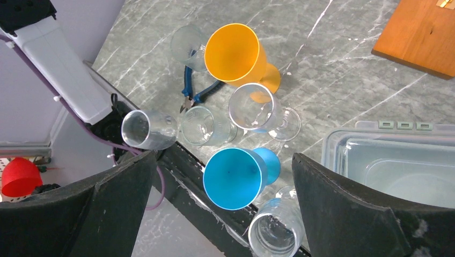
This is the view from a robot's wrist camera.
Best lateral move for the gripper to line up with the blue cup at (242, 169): right.
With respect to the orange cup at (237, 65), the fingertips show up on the left side of the frame.
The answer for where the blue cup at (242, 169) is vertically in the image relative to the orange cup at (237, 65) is down.
